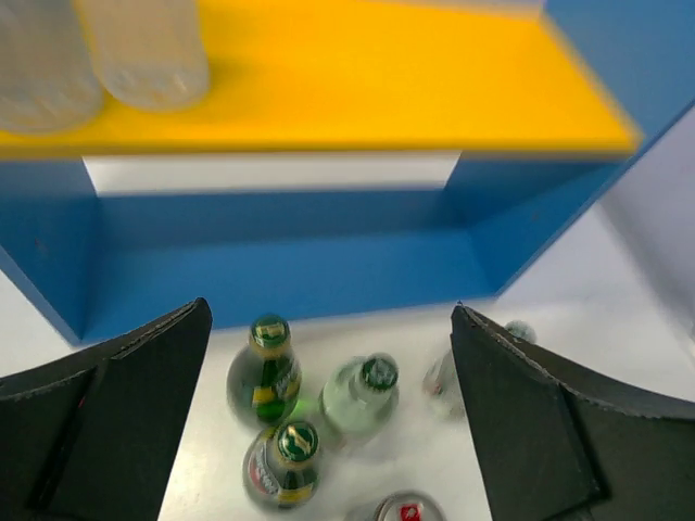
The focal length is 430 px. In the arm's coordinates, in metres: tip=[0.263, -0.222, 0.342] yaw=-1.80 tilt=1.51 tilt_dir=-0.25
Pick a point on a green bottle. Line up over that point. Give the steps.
Green bottle: at (280, 461)
Spot straight below the gripper: (278, 430)
Offset right in the image ~ 0.004 m
Offset up in the image ~ -0.017 m
Image right, in the arm's axes = (cos(yaw), sin(yaw)) = (cos(-1.80), sin(-1.80)) = (-0.227, -0.974)
Image up, in the arm's axes = (-sin(yaw), cos(yaw)) = (0.974, -0.227)
Move = offset right * image right + offset up * image up = 0.004 * (-0.227, -0.974) + (-0.017) * (0.974, -0.227) = (-0.017, 0.000) m
New position = tip + move = (0.263, -0.222) + (-0.017, 0.000) = (0.246, -0.222) m
Distance to move = sqrt((-0.017)**2 + 0.000**2) = 0.017 m
Already lined up (within 0.02 m)? 0.017 < 0.02, so yes
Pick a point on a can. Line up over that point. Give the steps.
Can: at (406, 505)
Spot straight below the gripper: (278, 430)
Offset right in the image ~ 0.097 m
Offset up in the image ~ -0.037 m
Image right, in the arm's axes = (cos(yaw), sin(yaw)) = (cos(-1.80), sin(-1.80)) = (-0.227, -0.974)
Image up, in the arm's axes = (-sin(yaw), cos(yaw)) = (0.974, -0.227)
Move = offset right * image right + offset up * image up = 0.097 * (-0.227, -0.974) + (-0.037) * (0.974, -0.227) = (-0.058, -0.086) m
New position = tip + move = (0.263, -0.222) + (-0.058, -0.086) = (0.205, -0.308) m
Distance to move = sqrt((-0.058)**2 + (-0.086)**2) = 0.104 m
Already lined up (within 0.02 m)? 0.104 >= 0.02, so no
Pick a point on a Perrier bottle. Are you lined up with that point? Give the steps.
Perrier bottle: at (264, 379)
Spot straight below the gripper: (278, 430)
Offset right in the image ~ -0.012 m
Offset up in the image ~ 0.044 m
Image right, in the arm's axes = (cos(yaw), sin(yaw)) = (cos(-1.80), sin(-1.80)) = (-0.227, -0.974)
Image up, in the arm's axes = (-sin(yaw), cos(yaw)) = (0.974, -0.227)
Move = offset right * image right + offset up * image up = -0.012 * (-0.227, -0.974) + 0.044 * (0.974, -0.227) = (0.046, 0.002) m
New position = tip + move = (0.263, -0.222) + (0.046, 0.002) = (0.309, -0.220) m
Distance to move = sqrt(0.046**2 + 0.002**2) = 0.046 m
Lined up (within 0.02 m)? 0.046 >= 0.02, so no
